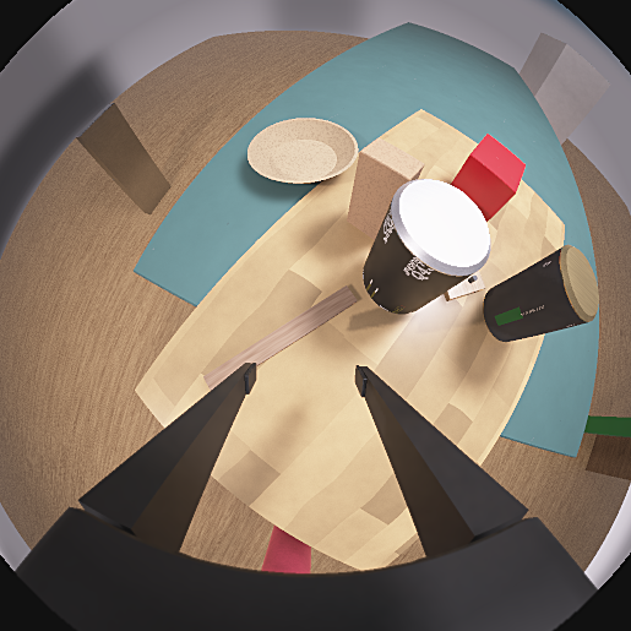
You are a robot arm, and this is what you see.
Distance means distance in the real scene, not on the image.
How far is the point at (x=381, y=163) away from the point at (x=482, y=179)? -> 139 millimetres.
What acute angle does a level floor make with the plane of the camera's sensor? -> 12 degrees.
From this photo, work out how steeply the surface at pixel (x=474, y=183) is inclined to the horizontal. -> 90 degrees.
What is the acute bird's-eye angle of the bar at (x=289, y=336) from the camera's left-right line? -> 33 degrees.
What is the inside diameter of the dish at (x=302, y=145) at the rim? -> 128 millimetres.
